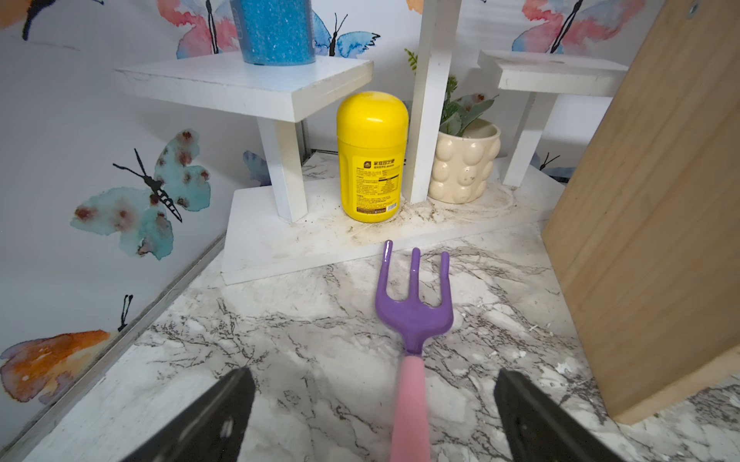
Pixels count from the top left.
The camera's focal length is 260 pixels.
Estimate depth: the garden fork.
=> Its depth is about 24.3 cm.
Tell me the distance from the viewpoint to the step stand.
=> 16.4 cm or so.
Not the length, the width: how wide is the yellow bottle?
=> Somewhere near 6.7 cm.
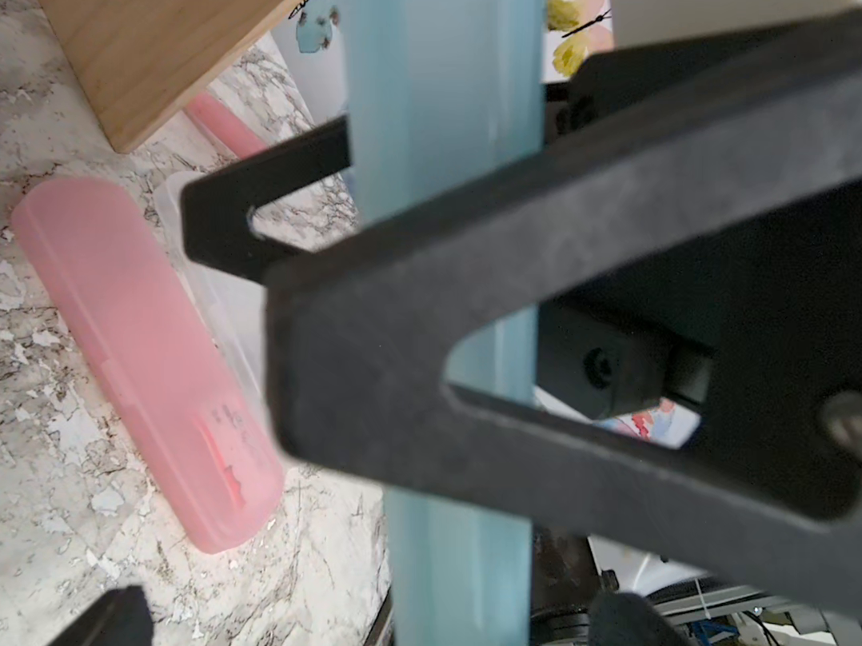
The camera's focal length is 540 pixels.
Estimate depth: the pink case.
=> Its depth is about 29.8 cm.
Not the length, the width: how wide is the pink case?
=> Somewhere near 7.5 cm.
